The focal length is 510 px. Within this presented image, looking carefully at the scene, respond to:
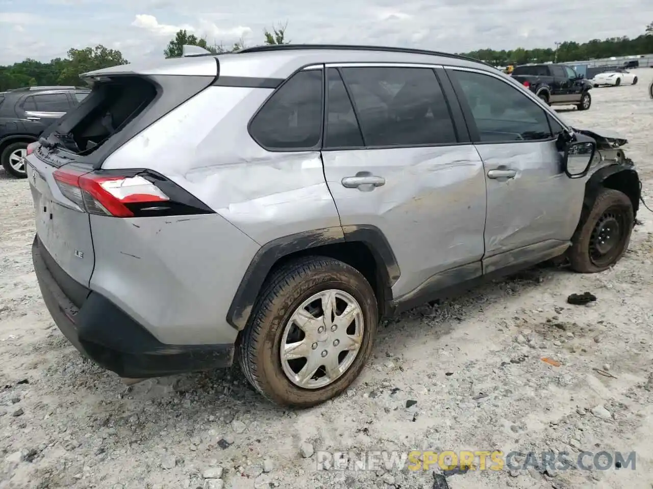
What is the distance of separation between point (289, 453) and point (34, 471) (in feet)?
3.81

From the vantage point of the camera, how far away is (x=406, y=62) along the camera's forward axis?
2.99 metres

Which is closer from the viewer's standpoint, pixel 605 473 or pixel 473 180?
pixel 605 473

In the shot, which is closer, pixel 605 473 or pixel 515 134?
pixel 605 473

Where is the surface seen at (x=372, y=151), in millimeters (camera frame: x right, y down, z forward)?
(242, -489, 2678)

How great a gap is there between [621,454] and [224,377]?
2076 mm

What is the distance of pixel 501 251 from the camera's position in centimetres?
341

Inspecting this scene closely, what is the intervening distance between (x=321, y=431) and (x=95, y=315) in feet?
3.98

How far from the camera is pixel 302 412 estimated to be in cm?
271

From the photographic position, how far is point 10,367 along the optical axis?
125 inches

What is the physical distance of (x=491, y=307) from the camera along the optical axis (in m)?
3.83

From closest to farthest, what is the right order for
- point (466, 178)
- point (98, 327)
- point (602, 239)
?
point (98, 327)
point (466, 178)
point (602, 239)

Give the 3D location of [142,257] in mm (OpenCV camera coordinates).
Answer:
(-746, 53, 2064)

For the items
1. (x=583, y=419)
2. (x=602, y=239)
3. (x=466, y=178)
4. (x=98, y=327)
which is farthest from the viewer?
(x=602, y=239)

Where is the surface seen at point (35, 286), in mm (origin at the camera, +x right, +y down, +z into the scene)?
(-2507, 363, 4402)

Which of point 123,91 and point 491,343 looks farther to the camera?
point 491,343

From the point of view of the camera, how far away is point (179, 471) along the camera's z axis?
2.31 meters

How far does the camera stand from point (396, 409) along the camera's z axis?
8.84ft

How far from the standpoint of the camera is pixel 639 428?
2.49 meters

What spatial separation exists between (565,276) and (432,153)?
2143 mm

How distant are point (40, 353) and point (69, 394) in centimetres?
61

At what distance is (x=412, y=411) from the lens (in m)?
2.67

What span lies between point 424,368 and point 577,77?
2038 centimetres
